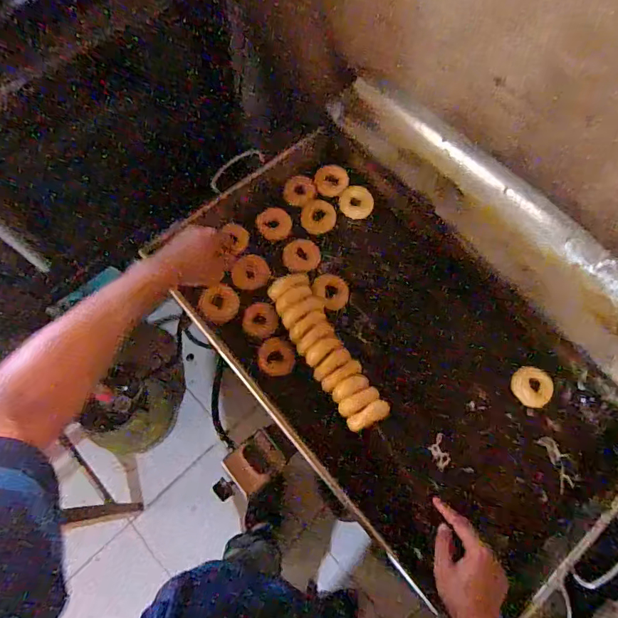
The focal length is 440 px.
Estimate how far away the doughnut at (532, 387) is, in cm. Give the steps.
Opposite edges: (510, 387), (554, 387)
True span ≈ 8.6 cm
Apparent span = 554 − 510 = 44 px
Distance from the camera = focal length × true span ÷ apparent span = 440 × 8.6 ÷ 44 = 86.0 cm
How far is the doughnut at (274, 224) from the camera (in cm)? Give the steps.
Opposite edges: (255, 224), (292, 224)
True span ≈ 8.0 cm
Apparent span = 292 − 255 = 37 px
Distance from the camera = focal length × true span ÷ apparent span = 440 × 8.0 ÷ 37 = 95.1 cm
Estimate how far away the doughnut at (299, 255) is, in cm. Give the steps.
Opposite edges: (282, 255), (320, 255)
True span ≈ 8.1 cm
Apparent span = 320 − 282 = 38 px
Distance from the camera = focal length × true span ÷ apparent span = 440 × 8.1 ÷ 38 = 93.8 cm
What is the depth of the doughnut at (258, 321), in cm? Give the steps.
Opposite edges: (260, 302), (261, 340)
True span ≈ 7.8 cm
Apparent span = √((261 − 260)² + (340 − 302)²) = 38 px
Distance from the camera = focal length × true span ÷ apparent span = 440 × 7.8 ÷ 38 = 90.3 cm
